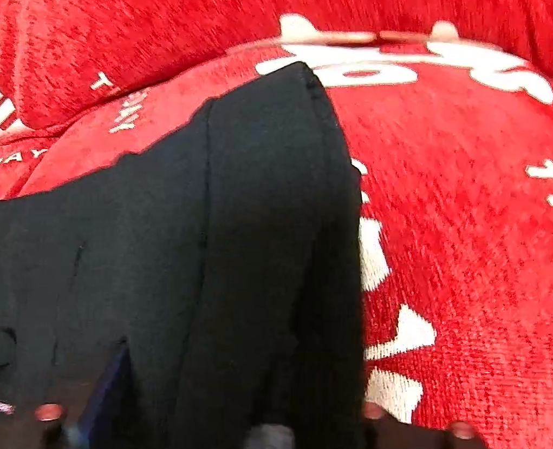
range to the spot at pixel <394, 309>: 6 inches
the spot at pixel <402, 91> camera range: 11 inches
range the spot at pixel <73, 16> to the spot at pixel <386, 126>: 15 inches
the spot at pixel <223, 85> range from camera: 14 inches
range the spot at pixel <394, 309> to the spot at pixel <402, 91>: 9 inches
sensor-to-spot at pixel <386, 126> distance: 10 inches
camera range to the spot at pixel <73, 16>: 12 inches
